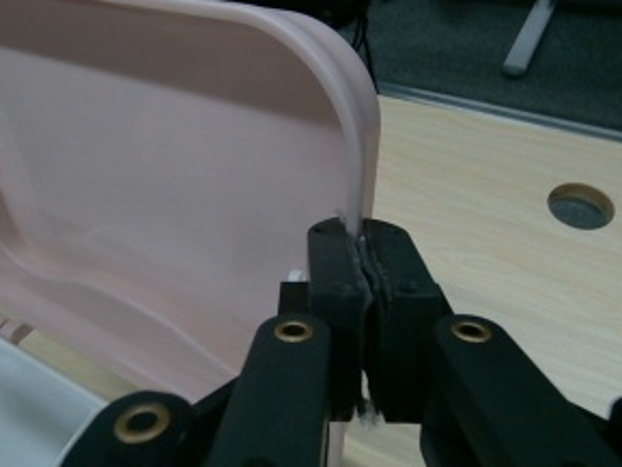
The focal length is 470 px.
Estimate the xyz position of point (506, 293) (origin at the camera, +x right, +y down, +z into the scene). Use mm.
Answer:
(143, 44, 341)

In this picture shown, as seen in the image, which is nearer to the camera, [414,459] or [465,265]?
[414,459]

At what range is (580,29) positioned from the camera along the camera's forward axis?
145.3cm

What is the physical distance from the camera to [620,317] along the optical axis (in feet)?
1.054

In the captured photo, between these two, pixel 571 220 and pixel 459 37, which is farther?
pixel 459 37

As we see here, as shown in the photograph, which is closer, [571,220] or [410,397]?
[410,397]

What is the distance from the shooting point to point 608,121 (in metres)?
1.210

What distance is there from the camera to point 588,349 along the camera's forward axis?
31.2 cm

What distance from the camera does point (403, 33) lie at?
156.3cm

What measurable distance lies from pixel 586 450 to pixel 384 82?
1.470 metres

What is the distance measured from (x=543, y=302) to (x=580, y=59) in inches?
52.75

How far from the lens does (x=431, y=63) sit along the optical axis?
1.450 m

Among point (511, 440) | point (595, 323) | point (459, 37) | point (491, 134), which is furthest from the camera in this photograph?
point (459, 37)

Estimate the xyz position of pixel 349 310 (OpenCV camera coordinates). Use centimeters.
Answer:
(0.7, 1.3, 8.1)

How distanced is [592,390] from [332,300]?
293 millimetres

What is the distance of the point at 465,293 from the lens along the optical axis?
1.133 ft

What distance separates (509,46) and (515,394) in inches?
64.06

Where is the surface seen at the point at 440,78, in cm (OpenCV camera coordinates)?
(38.9, -46.7, 139.9)

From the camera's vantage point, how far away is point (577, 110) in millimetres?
1248

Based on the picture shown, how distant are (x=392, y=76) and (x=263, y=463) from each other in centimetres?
150.0

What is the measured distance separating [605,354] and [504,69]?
1.242 metres

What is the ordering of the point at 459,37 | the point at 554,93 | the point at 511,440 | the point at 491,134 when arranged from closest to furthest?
the point at 511,440
the point at 491,134
the point at 554,93
the point at 459,37

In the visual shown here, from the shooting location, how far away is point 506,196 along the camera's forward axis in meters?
0.390
